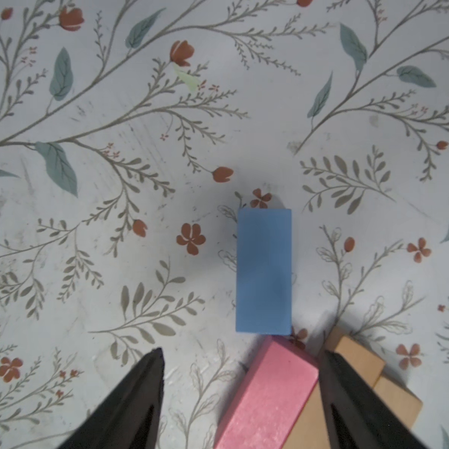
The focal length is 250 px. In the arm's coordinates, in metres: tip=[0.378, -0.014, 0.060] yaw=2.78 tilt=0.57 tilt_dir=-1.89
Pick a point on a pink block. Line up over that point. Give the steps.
Pink block: at (279, 381)
Where the gripper would land: (249, 334)
Gap right in the picture ≈ 0.016 m
Gap up in the picture ≈ -0.022 m
Picture right, in the arm's axes = (cos(yaw), sin(yaw)) = (cos(2.78), sin(2.78)) = (-0.935, 0.354)
Picture up, in the arm's axes = (-sin(yaw), cos(yaw)) = (-0.354, -0.935)
Move = gap right × picture right + gap up × picture up = 0.016 × (-0.935, 0.354) + (-0.022) × (-0.354, -0.935) = (-0.007, 0.026) m
New position = tip + move = (0.378, -0.014) + (-0.007, 0.026) = (0.371, 0.012) m
Distance to move = √((-0.007)² + 0.026²) = 0.027 m
Lined up to begin with (within 0.02 m)? 0.027 ≥ 0.02, so no
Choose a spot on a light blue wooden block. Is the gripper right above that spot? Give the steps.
Light blue wooden block: at (264, 225)
Where the gripper would land: (249, 334)
Gap right in the picture ≈ 0.008 m
Gap up in the picture ≈ 0.052 m
Picture right, in the arm's axes = (cos(yaw), sin(yaw)) = (cos(2.78), sin(2.78)) = (-0.935, 0.354)
Picture up, in the arm's axes = (-sin(yaw), cos(yaw)) = (-0.354, -0.935)
Move = gap right × picture right + gap up × picture up = 0.008 × (-0.935, 0.354) + 0.052 × (-0.354, -0.935) = (-0.026, -0.046) m
New position = tip + move = (0.378, -0.014) + (-0.026, -0.046) = (0.352, -0.060) m
Distance to move = √((-0.026)² + (-0.046)²) = 0.053 m
Lined up (within 0.02 m)? 0.053 ≥ 0.02, so no
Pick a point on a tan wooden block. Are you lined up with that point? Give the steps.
Tan wooden block: at (400, 400)
Where the gripper would land: (249, 334)
Gap right in the picture ≈ 0.075 m
Gap up in the picture ≈ -0.028 m
Picture right, in the arm's axes = (cos(yaw), sin(yaw)) = (cos(2.78), sin(2.78)) = (-0.935, 0.354)
Picture up, in the arm's axes = (-sin(yaw), cos(yaw)) = (-0.354, -0.935)
Move = gap right × picture right + gap up × picture up = 0.075 × (-0.935, 0.354) + (-0.028) × (-0.354, -0.935) = (-0.060, 0.053) m
New position = tip + move = (0.378, -0.014) + (-0.060, 0.053) = (0.318, 0.039) m
Distance to move = √((-0.060)² + 0.053²) = 0.080 m
Lined up (within 0.02 m)? 0.080 ≥ 0.02, so no
